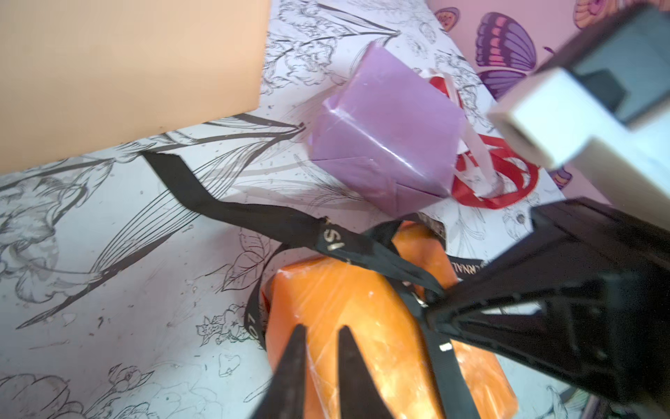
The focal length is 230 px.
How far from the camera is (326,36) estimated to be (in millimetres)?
373

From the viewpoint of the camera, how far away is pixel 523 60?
0.48m

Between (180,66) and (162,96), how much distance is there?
30mm

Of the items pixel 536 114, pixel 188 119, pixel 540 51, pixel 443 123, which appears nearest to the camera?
pixel 536 114

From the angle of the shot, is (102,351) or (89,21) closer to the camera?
(89,21)

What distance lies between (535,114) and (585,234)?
7.0 centimetres

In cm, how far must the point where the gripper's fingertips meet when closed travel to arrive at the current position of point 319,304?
4.3

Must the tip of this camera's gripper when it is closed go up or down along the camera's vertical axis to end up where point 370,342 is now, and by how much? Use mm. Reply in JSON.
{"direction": "down", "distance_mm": 25}

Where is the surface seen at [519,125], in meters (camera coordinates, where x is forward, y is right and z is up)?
(0.094, 0.079, 0.030)

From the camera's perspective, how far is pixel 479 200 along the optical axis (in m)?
0.33

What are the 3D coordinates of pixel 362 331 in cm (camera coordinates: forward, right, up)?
(13.9, 2.3, -7.0)

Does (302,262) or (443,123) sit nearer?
(302,262)

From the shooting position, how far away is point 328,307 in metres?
0.14

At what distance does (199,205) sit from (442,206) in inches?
11.75

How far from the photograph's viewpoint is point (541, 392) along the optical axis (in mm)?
269

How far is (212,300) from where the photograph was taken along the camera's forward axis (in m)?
0.19

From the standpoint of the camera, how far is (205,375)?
17.0 centimetres

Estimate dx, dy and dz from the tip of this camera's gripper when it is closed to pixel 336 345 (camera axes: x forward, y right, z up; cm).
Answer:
(3.6, 0.7, -2.3)

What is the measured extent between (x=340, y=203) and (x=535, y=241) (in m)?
0.17

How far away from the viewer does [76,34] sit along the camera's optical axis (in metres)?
0.13

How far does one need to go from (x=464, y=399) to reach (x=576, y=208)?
0.12 meters

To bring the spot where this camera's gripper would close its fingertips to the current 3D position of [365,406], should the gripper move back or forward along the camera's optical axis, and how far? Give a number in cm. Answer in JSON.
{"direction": "back", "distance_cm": 3.5}

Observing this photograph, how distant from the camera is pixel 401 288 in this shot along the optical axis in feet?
0.50

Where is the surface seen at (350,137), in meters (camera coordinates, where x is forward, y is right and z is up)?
(0.216, 0.024, 0.059)

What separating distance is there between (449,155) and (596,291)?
16.3cm

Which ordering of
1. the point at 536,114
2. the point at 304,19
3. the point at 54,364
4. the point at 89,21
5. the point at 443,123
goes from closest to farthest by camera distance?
the point at 536,114
the point at 89,21
the point at 54,364
the point at 443,123
the point at 304,19

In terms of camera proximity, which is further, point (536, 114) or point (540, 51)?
point (540, 51)
